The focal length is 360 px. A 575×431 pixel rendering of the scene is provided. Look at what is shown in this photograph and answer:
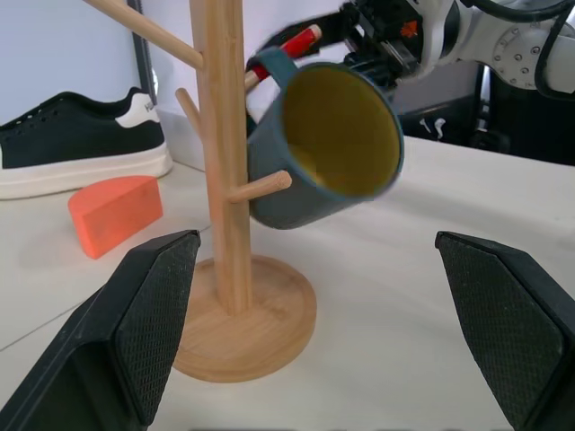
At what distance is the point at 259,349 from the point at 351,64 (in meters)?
0.21

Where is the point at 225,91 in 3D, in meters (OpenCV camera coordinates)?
(-0.033, -0.066, 0.187)

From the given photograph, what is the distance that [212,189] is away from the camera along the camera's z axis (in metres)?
0.22

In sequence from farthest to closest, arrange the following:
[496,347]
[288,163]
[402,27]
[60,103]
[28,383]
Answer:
[60,103], [402,27], [288,163], [496,347], [28,383]

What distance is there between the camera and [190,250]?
95mm

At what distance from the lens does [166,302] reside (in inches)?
3.04

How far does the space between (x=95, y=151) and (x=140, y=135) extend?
0.193 feet

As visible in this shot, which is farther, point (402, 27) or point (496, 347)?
point (402, 27)

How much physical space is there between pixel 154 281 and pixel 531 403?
74 mm

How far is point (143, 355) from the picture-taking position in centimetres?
6.6

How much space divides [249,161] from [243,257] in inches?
2.75

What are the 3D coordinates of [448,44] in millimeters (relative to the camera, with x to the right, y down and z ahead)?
(123, -132, 269)

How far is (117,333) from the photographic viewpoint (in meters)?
0.06

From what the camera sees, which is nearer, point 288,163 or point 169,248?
point 169,248

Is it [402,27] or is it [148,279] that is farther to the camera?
[402,27]

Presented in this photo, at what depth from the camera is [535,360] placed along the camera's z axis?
0.06 metres

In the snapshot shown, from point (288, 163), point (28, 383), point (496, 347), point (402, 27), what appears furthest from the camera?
point (402, 27)

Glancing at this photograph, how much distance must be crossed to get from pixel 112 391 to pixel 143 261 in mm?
25

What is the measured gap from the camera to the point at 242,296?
26.4 centimetres

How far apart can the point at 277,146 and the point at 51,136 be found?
14.54 inches

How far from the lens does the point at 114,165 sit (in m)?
0.46

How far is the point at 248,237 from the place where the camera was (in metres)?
0.24

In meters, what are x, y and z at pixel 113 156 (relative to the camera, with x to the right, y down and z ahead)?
(-0.225, -0.078, 0.458)
